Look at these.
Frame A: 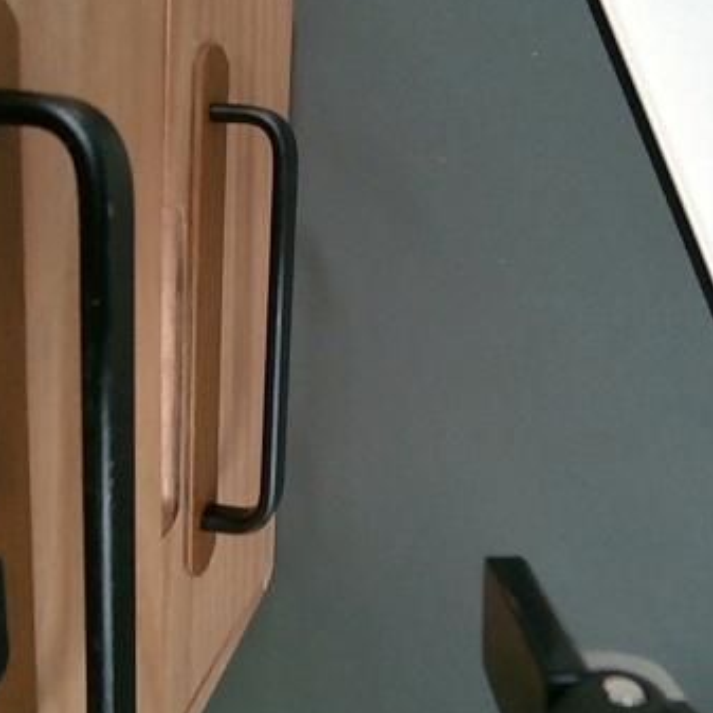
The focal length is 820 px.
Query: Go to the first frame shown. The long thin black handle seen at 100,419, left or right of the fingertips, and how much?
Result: 27 millimetres to the left
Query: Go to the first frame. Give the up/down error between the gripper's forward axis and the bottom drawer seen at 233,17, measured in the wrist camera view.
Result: 140 millimetres up
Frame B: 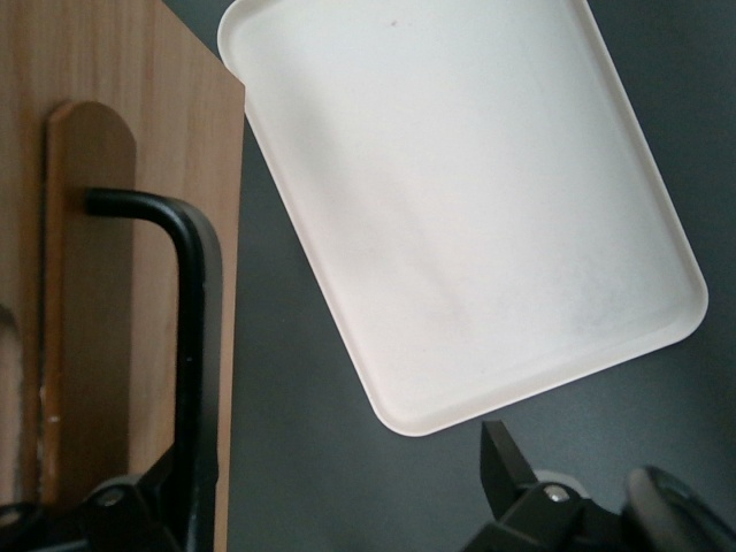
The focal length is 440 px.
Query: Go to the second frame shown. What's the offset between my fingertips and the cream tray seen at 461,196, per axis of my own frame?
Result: 78 millimetres to the right, 91 millimetres up, 207 millimetres forward
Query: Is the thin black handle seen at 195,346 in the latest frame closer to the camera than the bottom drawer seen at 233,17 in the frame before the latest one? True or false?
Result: True
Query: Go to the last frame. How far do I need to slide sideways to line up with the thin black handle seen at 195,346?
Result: 35 millimetres to the left
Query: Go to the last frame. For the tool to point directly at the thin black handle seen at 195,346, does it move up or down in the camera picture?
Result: Up
